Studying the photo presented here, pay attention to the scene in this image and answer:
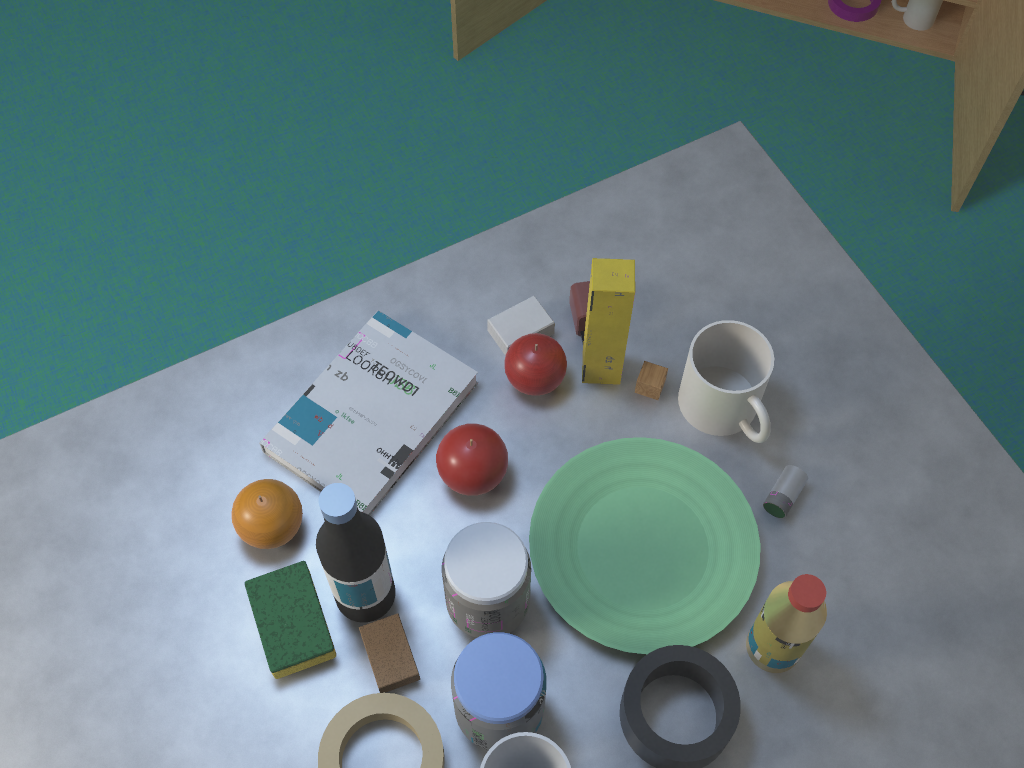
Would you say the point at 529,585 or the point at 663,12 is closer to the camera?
the point at 529,585

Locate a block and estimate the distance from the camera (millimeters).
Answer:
[651,380], 1302 millimeters

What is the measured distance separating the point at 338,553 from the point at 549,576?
0.785 ft

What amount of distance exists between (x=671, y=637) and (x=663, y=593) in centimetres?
5.0

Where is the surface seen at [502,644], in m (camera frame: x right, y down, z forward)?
(-0.008, 0.229, 1.080)

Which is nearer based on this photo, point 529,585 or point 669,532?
point 529,585

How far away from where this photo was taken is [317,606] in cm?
118.0

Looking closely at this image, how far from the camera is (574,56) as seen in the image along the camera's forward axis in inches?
101.96

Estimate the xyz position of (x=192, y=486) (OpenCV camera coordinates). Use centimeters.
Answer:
(-33.0, 10.6, 127.1)

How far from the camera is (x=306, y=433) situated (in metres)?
1.274

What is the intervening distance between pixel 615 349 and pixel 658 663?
0.322 metres

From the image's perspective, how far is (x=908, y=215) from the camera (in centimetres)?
239.2

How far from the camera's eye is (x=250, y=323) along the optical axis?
2.269 meters

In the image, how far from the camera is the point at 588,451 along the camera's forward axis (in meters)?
1.269

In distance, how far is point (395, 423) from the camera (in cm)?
128.0

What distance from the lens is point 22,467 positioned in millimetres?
1281

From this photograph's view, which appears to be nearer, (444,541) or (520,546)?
(520,546)

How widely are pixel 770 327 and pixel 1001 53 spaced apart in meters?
1.169
